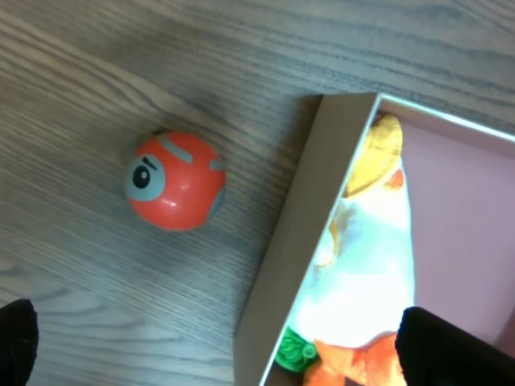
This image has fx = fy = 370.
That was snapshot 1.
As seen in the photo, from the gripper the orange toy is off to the right.
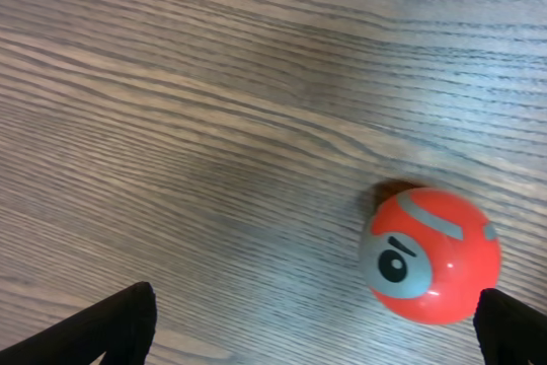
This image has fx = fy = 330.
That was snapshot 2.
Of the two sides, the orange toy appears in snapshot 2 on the right.
